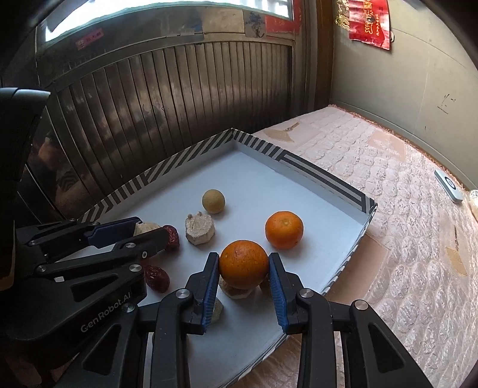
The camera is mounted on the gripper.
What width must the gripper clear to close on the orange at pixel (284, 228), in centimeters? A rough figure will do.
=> roughly 3 centimeters
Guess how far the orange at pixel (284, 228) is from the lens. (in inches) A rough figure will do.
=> roughly 6 inches
